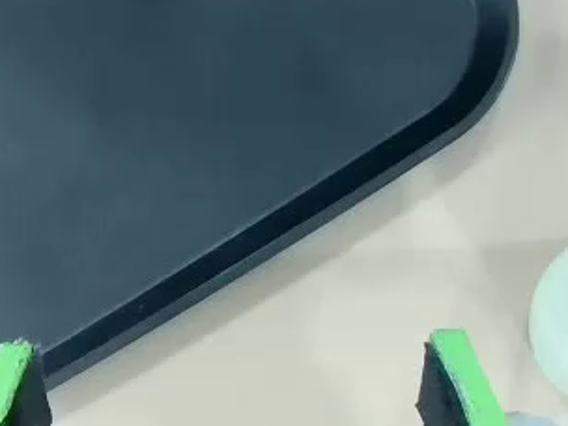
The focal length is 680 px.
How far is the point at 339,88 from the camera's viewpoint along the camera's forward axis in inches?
9.89

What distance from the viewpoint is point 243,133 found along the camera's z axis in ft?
0.825

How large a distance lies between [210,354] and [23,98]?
0.126 m

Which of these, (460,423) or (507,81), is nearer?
(460,423)

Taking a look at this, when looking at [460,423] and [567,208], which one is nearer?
[460,423]

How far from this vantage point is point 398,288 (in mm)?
250

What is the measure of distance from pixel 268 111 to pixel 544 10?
12.1 cm

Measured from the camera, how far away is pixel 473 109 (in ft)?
0.781

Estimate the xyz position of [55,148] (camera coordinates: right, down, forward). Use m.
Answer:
(-0.089, -0.025, 0.254)

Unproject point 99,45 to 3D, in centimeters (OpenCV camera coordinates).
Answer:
(-7.3, -6.6, 25.6)

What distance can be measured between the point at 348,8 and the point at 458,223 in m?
0.092

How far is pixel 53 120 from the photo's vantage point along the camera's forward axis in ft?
0.835

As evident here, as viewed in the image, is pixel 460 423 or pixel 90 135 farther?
pixel 90 135

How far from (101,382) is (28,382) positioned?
0.441 ft

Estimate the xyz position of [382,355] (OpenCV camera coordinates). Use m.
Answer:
(0.037, 0.054, 0.249)

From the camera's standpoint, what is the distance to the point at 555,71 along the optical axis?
0.253 m

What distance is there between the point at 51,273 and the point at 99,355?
38mm

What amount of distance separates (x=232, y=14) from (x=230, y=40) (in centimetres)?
1.1

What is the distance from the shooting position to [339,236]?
0.826ft

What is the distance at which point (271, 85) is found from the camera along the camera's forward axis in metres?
0.252

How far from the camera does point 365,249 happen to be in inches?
9.89
